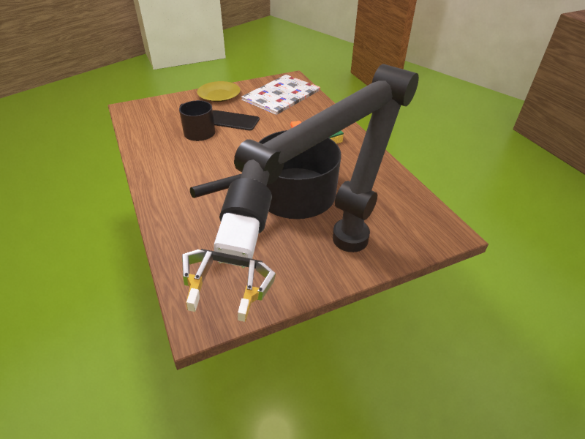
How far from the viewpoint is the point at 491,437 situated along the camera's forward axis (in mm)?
1241

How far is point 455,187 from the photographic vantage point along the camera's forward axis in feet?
6.95

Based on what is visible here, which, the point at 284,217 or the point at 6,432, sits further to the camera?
the point at 6,432

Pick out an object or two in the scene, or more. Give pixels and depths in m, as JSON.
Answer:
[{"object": "phone", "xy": [235, 120], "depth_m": 1.259}, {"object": "book", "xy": [281, 94], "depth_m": 1.381}, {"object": "mug", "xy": [197, 124], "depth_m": 1.152}, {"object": "plate", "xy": [219, 91], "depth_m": 1.409}]

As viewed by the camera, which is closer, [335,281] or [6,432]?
[335,281]

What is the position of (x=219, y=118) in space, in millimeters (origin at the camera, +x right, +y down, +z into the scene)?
(-221, -308, 1268)

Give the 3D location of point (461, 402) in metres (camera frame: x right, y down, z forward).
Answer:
(0.532, 0.576, 1.317)

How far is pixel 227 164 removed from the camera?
1106 mm

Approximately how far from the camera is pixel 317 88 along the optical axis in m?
1.41

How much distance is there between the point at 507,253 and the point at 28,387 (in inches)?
73.42

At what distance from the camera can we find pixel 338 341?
1.47 m

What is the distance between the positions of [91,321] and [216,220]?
0.88m

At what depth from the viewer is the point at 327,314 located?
155.3 cm

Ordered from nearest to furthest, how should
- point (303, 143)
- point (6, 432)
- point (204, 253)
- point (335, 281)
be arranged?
point (204, 253) < point (303, 143) < point (335, 281) < point (6, 432)

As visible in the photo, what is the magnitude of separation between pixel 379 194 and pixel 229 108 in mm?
590

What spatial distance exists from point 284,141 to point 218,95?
779 millimetres

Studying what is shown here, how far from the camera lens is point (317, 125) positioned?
70.3 centimetres

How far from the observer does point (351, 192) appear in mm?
803
